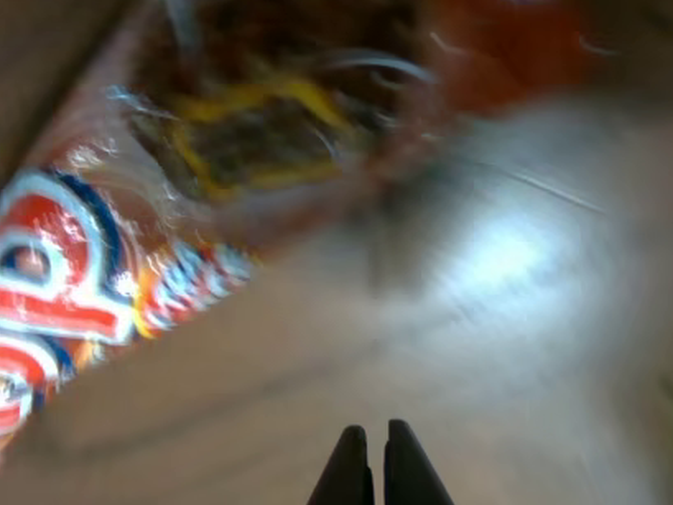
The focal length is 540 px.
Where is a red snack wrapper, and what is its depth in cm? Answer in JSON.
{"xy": [344, 63], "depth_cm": 9.1}
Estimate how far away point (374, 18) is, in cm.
8.7
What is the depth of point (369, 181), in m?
0.103
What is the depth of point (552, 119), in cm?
9.2
